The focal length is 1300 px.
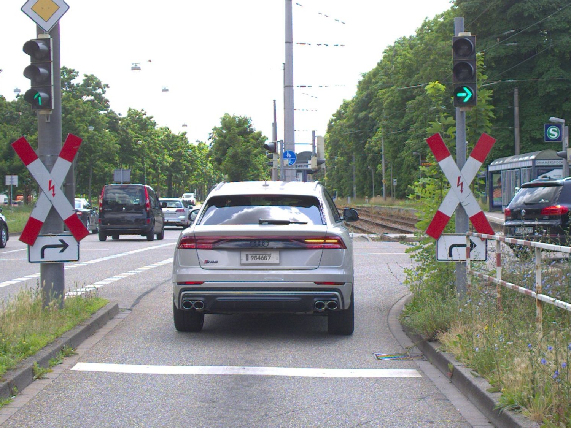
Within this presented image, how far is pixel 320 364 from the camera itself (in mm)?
12169

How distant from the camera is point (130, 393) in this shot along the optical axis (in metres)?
10.2

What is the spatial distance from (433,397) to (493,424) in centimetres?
126

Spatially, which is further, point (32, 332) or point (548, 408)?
point (32, 332)

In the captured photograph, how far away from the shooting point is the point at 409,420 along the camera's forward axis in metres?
9.27

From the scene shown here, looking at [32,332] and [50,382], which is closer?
[50,382]

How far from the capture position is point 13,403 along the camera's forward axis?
9398 millimetres

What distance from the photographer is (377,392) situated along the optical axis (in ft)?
34.8

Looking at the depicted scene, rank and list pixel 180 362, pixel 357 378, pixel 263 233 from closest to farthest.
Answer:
pixel 357 378
pixel 180 362
pixel 263 233

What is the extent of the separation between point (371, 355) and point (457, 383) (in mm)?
1891

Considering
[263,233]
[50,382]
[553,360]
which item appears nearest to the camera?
[553,360]

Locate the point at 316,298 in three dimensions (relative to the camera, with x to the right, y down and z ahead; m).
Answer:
(0.32, 0.86, 13.34)

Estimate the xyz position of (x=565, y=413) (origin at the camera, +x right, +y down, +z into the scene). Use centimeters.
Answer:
(168, 119, 781)

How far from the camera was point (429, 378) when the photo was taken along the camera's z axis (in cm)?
1138

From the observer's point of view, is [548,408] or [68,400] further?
[68,400]

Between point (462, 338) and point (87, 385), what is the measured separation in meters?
3.62

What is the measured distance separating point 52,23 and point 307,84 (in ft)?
117

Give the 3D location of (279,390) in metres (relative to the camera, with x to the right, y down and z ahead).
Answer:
(-0.05, 1.41, 10.48)

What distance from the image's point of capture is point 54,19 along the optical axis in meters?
14.9

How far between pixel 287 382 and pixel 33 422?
9.22 feet

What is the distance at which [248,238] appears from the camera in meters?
13.4

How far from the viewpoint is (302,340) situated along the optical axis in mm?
13939

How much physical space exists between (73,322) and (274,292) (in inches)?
93.5
